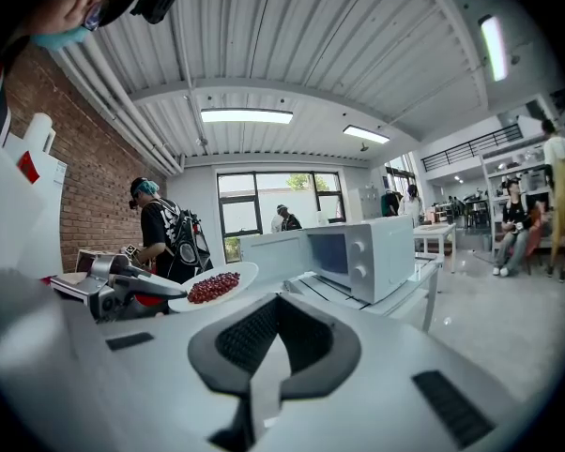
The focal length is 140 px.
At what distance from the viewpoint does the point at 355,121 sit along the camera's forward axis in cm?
185.9

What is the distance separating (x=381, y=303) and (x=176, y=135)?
2.798 m

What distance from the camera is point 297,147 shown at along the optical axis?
2.648 metres

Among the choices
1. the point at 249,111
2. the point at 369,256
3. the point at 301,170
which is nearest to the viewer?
the point at 369,256

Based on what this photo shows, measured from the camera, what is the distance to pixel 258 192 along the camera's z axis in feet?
9.715

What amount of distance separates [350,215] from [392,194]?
1485 mm

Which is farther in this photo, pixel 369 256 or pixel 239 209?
pixel 239 209

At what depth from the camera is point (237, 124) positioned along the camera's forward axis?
1.750 m

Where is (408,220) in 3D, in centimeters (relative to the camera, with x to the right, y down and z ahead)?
(40.3, -1.4, 36.4)

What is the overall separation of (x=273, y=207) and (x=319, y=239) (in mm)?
2484

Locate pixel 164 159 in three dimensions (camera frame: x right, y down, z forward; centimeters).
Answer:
(-184.3, -103.2, 167.3)

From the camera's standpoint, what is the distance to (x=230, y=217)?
9.168 feet

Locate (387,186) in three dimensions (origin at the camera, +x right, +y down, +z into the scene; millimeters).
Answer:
(3254, -1215, 3715)

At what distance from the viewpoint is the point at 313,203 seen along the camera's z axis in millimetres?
3283

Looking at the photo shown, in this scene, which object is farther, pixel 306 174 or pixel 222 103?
pixel 306 174

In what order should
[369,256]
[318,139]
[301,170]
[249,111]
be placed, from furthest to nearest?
[301,170], [318,139], [249,111], [369,256]

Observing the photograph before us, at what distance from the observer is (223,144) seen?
2188 millimetres

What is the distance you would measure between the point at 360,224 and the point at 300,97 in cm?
169.1

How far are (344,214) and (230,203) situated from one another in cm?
278.1

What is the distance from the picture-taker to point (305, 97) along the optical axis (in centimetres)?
123.5

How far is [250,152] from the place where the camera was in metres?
2.593

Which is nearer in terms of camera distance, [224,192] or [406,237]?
[406,237]

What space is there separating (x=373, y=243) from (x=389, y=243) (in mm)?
76
